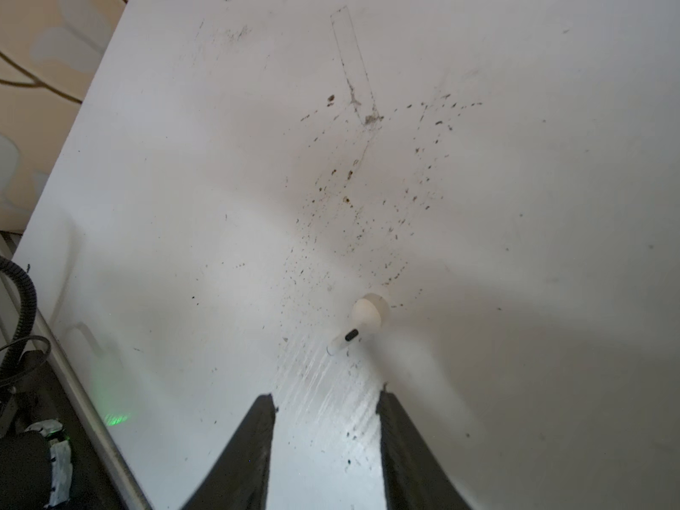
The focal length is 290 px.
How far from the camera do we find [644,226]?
0.113 meters

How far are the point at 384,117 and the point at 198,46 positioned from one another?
0.192m

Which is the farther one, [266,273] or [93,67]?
[93,67]

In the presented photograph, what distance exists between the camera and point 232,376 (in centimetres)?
17.2

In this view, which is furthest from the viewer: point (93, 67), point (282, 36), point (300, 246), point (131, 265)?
point (93, 67)

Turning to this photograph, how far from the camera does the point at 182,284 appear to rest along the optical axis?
199 millimetres

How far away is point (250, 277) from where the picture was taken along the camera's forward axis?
17.8cm

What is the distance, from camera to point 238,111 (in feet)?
0.673

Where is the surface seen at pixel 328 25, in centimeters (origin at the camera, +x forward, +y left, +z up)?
(18.5, 0.8, 14.2)

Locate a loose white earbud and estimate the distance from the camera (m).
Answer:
[364,320], 0.142 m

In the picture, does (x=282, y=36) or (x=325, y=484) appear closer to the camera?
(x=325, y=484)

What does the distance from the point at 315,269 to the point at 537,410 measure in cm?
11.2

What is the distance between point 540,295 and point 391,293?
60mm

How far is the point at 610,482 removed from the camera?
10.7 centimetres

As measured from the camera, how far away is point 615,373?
0.110 metres

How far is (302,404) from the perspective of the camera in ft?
0.500

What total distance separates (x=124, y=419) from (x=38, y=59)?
0.392 meters

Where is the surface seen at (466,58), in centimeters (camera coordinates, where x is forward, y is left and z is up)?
(14.8, -6.4, 9.5)
